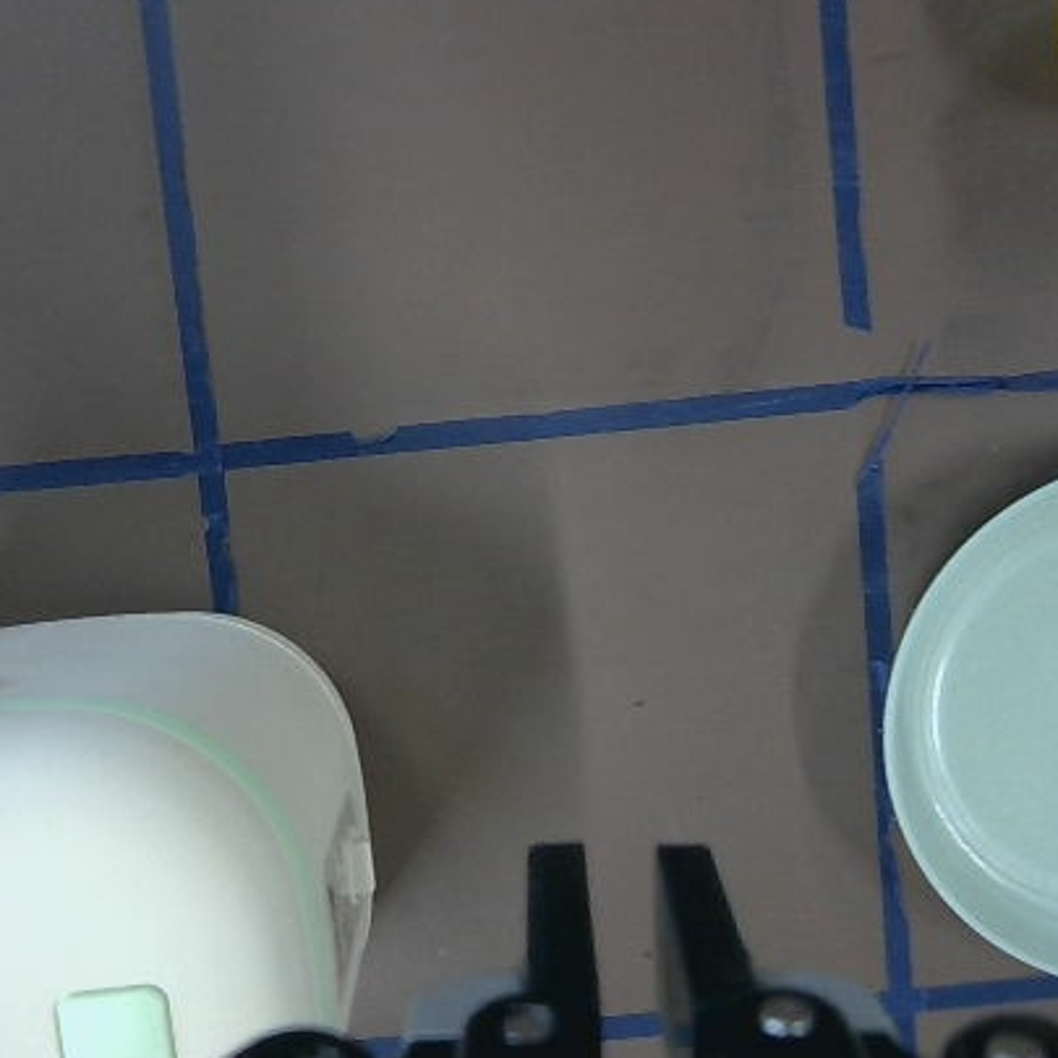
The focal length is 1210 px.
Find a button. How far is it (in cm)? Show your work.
Location: (113, 1030)
Edges: (64, 1056), (173, 1043)
Size in pixels = sqrt((173 - 64)^2 + (1056 - 1043)^2) = 110 px
Actual size: about 2.5 cm
Distance from the camera = focal length * actual size / size in pixels = 1210 * 2.5 / 110 = 27.5 cm
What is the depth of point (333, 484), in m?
0.450
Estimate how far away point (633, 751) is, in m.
0.462
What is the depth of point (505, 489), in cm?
45.1
